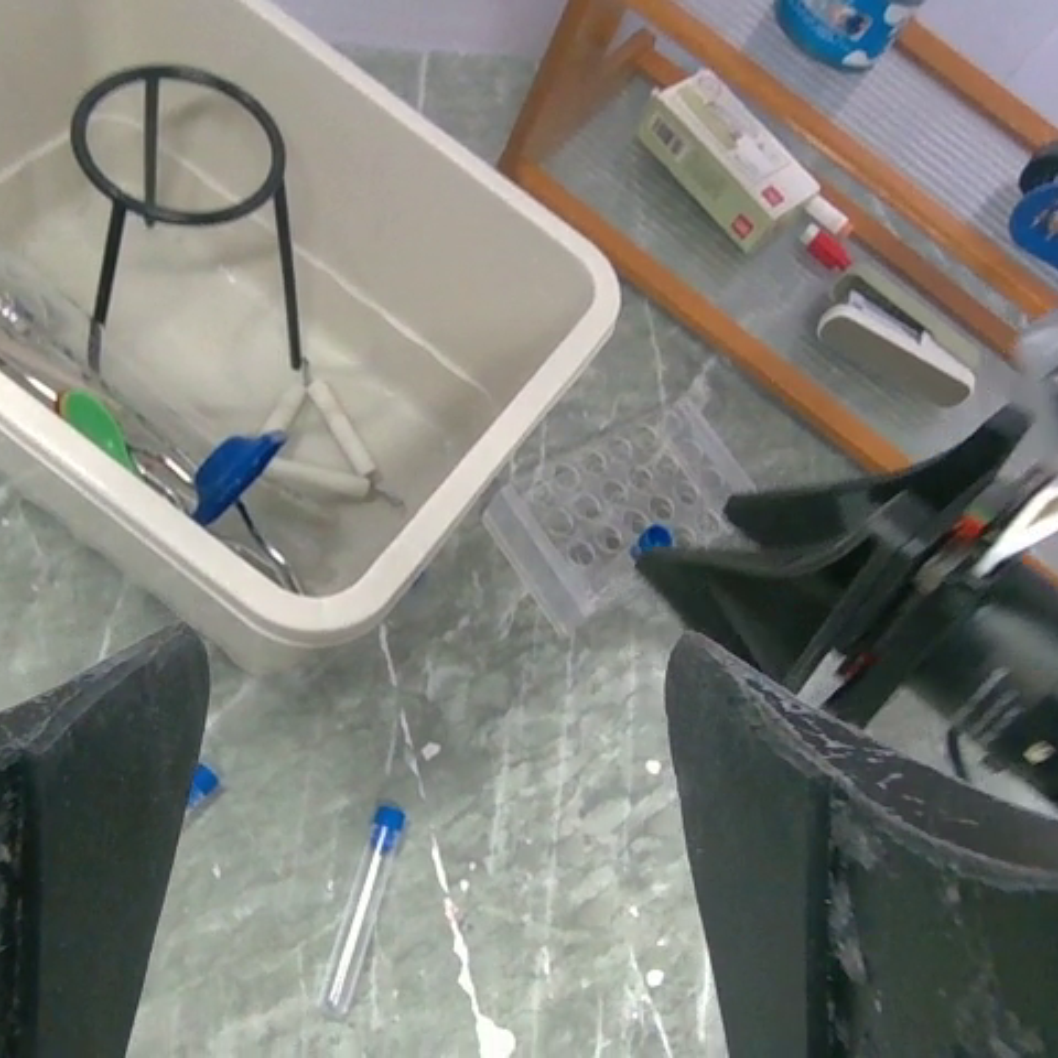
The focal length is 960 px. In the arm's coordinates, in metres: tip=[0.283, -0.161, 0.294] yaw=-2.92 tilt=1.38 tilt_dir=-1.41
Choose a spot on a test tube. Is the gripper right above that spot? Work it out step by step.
Test tube: at (389, 816)
Where the gripper would land: (243, 882)
Offset right in the picture ≈ 0.057 m
Offset up in the picture ≈ 0.029 m
Picture right, in the arm's axes = (cos(yaw), sin(yaw)) = (cos(-2.92), sin(-2.92)) = (-0.976, -0.220)
Picture up, in the arm's axes = (-sin(yaw), cos(yaw)) = (0.220, -0.976)
Move = offset right × picture right + offset up × picture up = 0.057 × (-0.976, -0.220) + 0.029 × (0.220, -0.976) = (-0.049, -0.041) m
Goal = tip + move = (0.283, -0.161) + (-0.049, -0.041) = (0.234, -0.202) m
Length of the move = √((-0.049)² + (-0.041)²) = 0.064 m
Lined up (within 0.02 m)? 0.064 ≥ 0.02, so no
